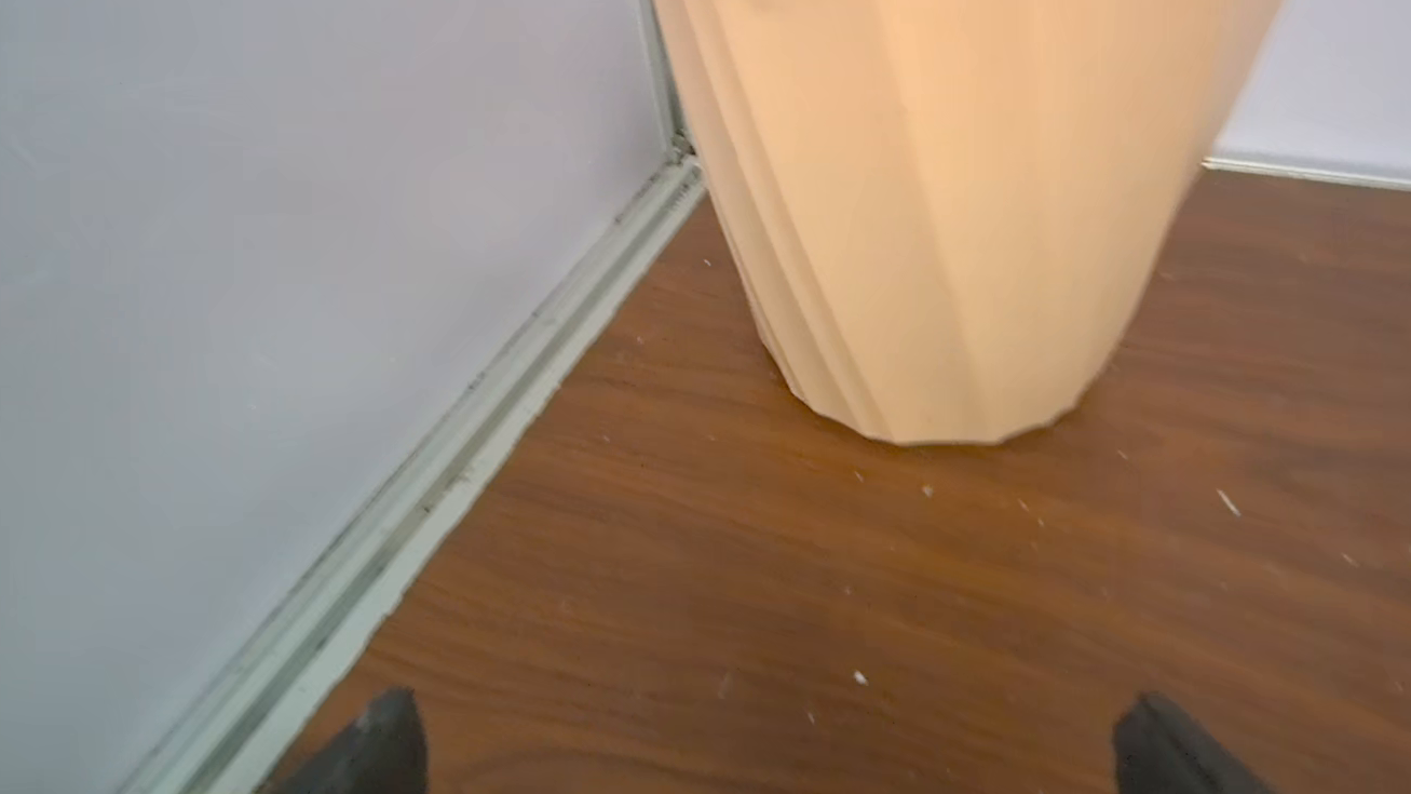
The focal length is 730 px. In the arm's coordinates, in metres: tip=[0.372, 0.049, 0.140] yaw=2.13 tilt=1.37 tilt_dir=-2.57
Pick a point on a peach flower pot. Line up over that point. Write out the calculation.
Peach flower pot: at (936, 157)
Spot straight below the gripper: below the picture
Offset right in the picture ~ 0.044 m
Offset up in the picture ~ 0.113 m
Picture right, in the arm's axes = (cos(yaw), sin(yaw)) = (cos(2.13), sin(2.13)) = (-0.531, 0.848)
Picture up, in the arm's axes = (-sin(yaw), cos(yaw)) = (-0.848, -0.531)
Move = offset right * picture right + offset up * picture up = 0.044 * (-0.531, 0.848) + 0.113 * (-0.848, -0.531) = (-0.119, -0.023) m
Goal = tip + move = (0.372, 0.049) + (-0.119, -0.023) = (0.253, 0.026) m
Length of the move = sqrt((-0.119)**2 + (-0.023)**2) = 0.121 m
Lined up to begin with (within 0.02 m)? 0.121 >= 0.02, so no
